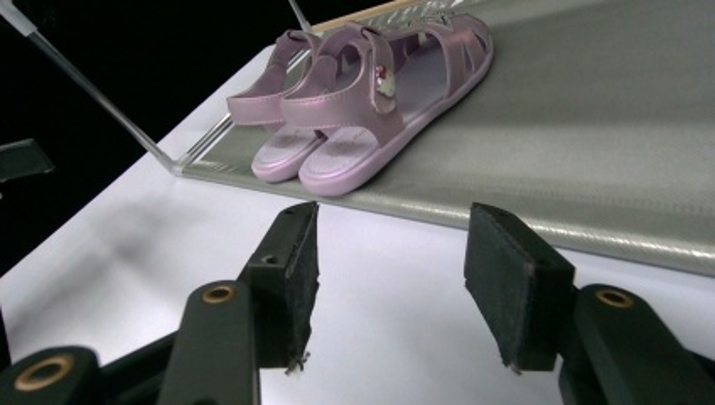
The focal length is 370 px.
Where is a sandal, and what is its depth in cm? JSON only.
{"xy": [425, 61], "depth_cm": 27.2}
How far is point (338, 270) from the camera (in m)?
0.19
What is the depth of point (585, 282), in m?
0.13
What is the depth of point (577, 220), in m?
0.14
